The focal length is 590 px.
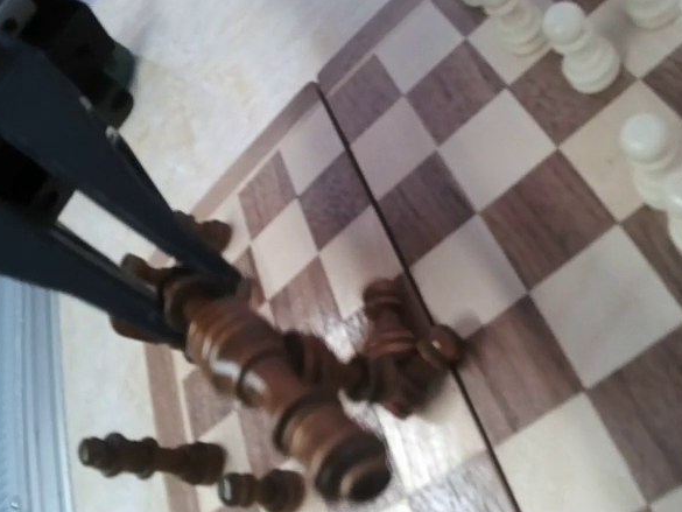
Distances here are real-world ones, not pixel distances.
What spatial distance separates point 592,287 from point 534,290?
1.6 cm

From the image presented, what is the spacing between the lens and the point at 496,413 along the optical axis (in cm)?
15.0

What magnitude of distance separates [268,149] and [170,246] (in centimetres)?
12.8

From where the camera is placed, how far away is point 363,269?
198 millimetres

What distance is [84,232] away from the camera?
450 mm

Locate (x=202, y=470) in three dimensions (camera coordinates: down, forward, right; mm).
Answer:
(79, 210, -51)

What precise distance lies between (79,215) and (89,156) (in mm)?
373

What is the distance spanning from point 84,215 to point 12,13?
1.136ft

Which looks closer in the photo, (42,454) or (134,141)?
(42,454)

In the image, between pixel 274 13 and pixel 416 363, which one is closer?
pixel 416 363

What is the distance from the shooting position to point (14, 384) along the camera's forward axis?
460 millimetres

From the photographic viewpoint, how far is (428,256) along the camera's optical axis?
18.1cm

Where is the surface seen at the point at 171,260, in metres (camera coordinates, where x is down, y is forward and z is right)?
(0.002, 0.286, -0.083)

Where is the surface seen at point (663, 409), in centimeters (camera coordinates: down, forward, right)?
(3.5, 12.2, 7.3)

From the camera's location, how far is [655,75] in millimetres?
148

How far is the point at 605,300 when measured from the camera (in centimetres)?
14.0

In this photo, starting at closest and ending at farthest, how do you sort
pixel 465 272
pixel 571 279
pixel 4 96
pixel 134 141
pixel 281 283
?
pixel 4 96
pixel 571 279
pixel 465 272
pixel 281 283
pixel 134 141

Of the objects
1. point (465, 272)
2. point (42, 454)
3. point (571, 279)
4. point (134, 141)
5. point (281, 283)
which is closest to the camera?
point (571, 279)

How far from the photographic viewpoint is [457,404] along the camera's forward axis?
6.24 inches

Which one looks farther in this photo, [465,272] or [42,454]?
[42,454]

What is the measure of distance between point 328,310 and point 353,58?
0.106 metres

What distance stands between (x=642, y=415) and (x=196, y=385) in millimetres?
176

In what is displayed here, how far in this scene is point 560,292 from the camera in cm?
14.9
